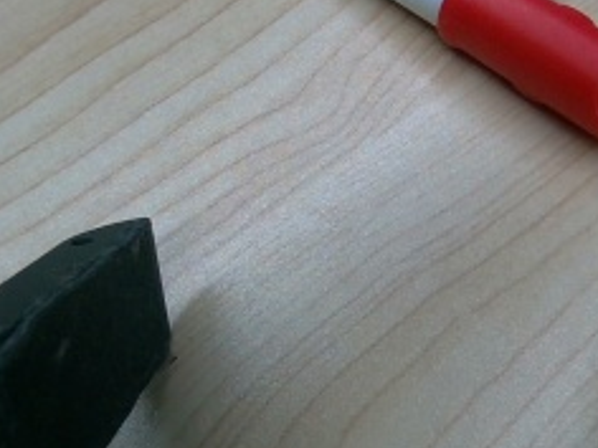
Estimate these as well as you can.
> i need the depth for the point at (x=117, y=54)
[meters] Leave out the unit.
0.130
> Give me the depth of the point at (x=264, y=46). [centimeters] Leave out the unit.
12.5
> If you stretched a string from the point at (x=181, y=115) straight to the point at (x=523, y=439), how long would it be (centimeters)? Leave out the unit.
9.1
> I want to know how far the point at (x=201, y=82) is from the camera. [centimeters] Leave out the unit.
12.3
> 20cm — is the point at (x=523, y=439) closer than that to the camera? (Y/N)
Y
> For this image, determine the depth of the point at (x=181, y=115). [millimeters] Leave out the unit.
120
